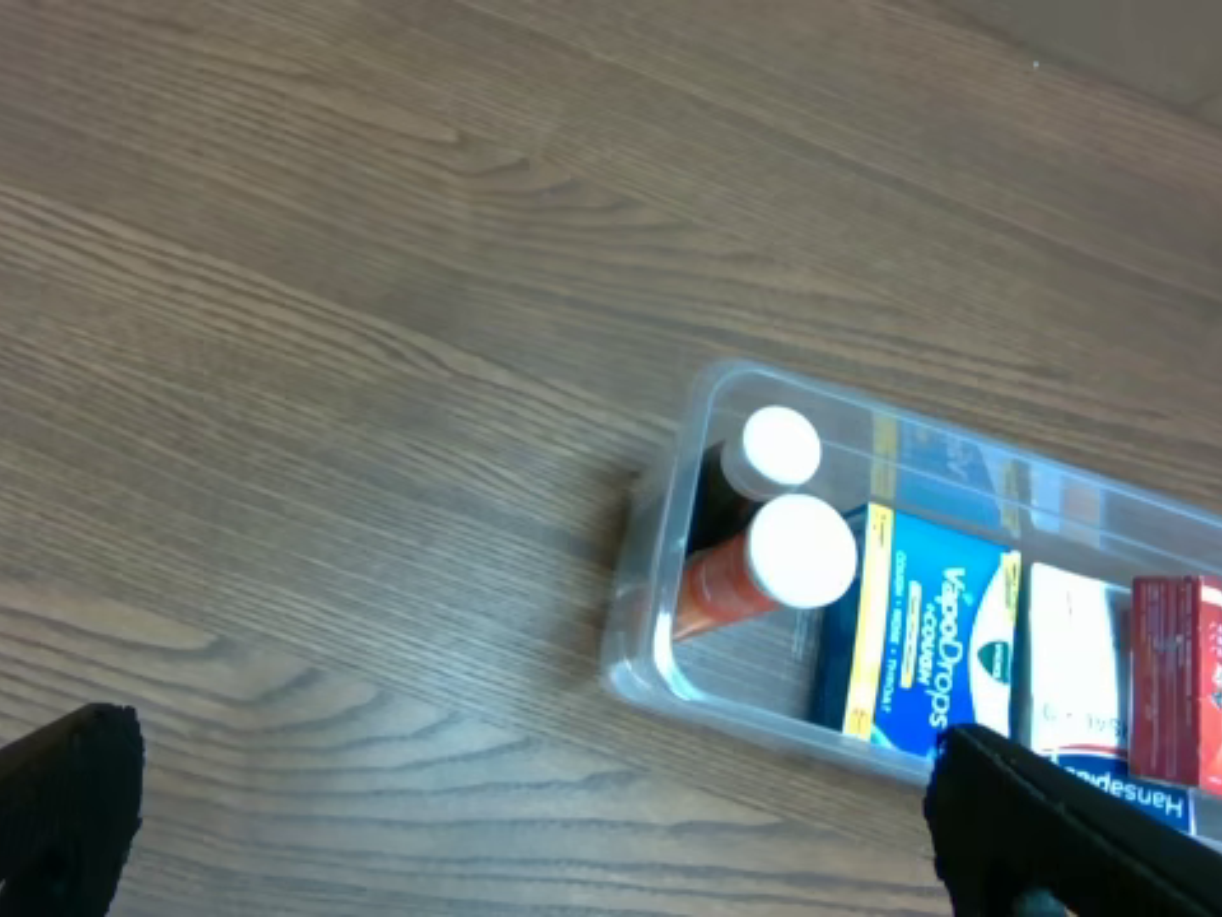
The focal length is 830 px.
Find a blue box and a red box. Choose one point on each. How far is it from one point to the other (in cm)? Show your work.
Blue box: pixel (917, 648), depth ~ 35.9 cm
Red box: pixel (1210, 638), depth ~ 34.1 cm
Gap in the image plane ~ 11.5 cm
Depth gap = 35.9 - 34.1 = 1.8 cm
Total distance = sqrt(gap in the image plane**2 + depth gap**2) = sqrt(11.5**2 + 1.8**2) = 11.6 cm
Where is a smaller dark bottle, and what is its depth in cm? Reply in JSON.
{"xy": [759, 462], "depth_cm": 28.1}
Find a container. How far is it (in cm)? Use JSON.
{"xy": [983, 482], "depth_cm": 34.3}
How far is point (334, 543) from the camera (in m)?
0.355
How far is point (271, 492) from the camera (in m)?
0.357
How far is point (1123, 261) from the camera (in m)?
0.520
